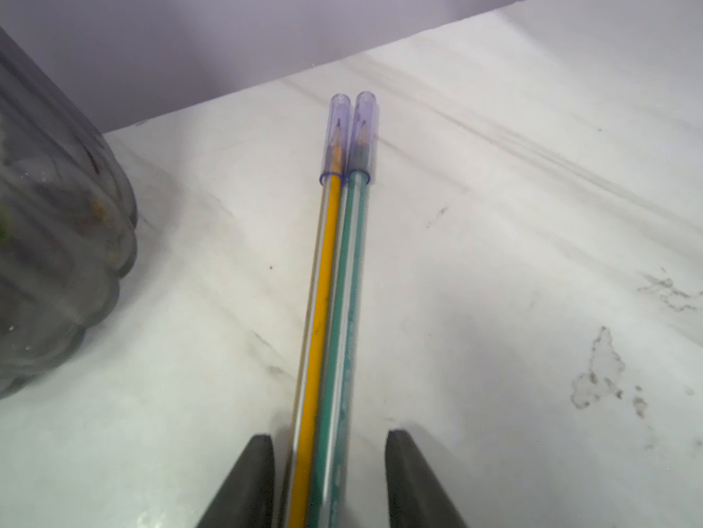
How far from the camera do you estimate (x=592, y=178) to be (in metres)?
0.156

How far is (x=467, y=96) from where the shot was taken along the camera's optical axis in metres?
0.177

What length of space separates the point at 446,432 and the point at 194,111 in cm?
16.8

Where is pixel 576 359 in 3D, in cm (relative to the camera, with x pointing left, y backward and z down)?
(-7.2, -12.0, 2.8)

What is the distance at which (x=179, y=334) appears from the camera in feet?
0.380

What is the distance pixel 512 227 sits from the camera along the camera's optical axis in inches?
5.60

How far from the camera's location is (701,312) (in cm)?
13.0

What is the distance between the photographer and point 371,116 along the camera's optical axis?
16.7 centimetres

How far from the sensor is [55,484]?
0.095 m

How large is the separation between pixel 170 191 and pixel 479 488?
0.148m

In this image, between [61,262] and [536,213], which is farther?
[536,213]

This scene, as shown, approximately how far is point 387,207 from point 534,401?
0.262ft

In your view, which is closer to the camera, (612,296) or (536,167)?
(612,296)

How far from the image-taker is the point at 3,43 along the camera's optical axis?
81 millimetres

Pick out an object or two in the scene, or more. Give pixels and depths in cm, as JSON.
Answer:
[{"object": "yellow pencil", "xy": [321, 300], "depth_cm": 12.2}]

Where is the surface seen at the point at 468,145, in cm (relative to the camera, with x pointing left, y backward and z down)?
(-5.2, -16.1, -5.1)

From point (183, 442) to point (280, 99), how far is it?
145 millimetres

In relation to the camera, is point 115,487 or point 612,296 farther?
point 612,296
